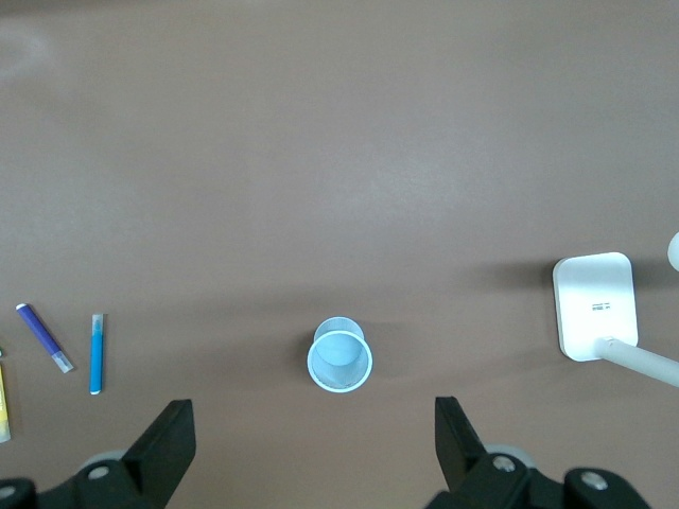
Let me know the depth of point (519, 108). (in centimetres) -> It's roughly 64.4 cm from the lens.
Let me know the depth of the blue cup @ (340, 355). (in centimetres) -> It's roughly 65.3 cm from the lens.
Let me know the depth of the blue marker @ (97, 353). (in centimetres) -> It's roughly 66.4 cm from the lens.
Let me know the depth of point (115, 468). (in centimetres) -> It's roughly 10.7 cm from the lens.
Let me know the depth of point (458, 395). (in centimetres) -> It's roughly 67.3 cm from the lens.
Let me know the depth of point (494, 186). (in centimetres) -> It's roughly 65.1 cm from the lens.
